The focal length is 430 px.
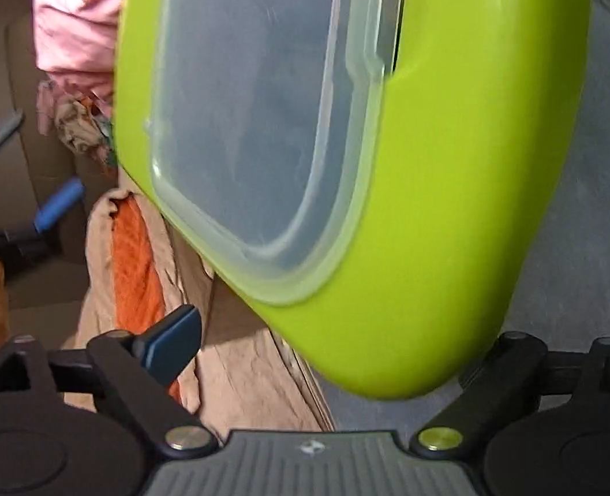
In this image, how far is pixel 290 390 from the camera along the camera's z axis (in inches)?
31.74

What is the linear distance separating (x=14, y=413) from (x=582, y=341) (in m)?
0.21

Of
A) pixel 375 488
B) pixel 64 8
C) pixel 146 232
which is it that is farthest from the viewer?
pixel 146 232

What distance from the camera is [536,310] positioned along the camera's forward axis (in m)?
0.20

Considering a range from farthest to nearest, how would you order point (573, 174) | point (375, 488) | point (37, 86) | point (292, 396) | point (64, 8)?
point (37, 86), point (292, 396), point (64, 8), point (573, 174), point (375, 488)

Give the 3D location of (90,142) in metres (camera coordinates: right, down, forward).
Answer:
(-0.942, -0.445, 1.671)

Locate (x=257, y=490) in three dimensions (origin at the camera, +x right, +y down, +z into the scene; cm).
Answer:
(-0.6, 3.2, 5.0)

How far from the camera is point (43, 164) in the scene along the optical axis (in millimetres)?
2092

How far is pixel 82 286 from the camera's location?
3.18 meters

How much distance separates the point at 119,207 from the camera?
40.27 inches

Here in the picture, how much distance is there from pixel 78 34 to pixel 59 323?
327.3 cm

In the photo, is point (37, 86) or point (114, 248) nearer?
point (114, 248)

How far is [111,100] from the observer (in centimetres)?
72.7

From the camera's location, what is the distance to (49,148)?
6.636ft

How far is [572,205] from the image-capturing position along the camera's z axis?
0.17 metres

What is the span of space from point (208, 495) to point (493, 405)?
49mm

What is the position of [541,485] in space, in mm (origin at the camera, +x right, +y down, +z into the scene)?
(31, 33, 45)

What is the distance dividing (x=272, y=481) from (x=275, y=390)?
2.579ft

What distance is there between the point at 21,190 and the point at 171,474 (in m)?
2.79

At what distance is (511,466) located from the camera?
0.164ft

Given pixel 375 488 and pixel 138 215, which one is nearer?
pixel 375 488

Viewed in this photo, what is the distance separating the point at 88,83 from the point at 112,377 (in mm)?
772

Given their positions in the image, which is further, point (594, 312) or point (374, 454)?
point (594, 312)
